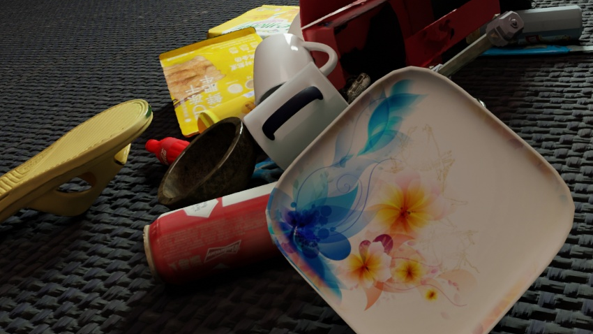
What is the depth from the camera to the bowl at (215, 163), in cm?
69.6
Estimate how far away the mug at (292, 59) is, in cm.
77.1
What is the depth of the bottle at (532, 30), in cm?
93.9
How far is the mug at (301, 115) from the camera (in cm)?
67.9
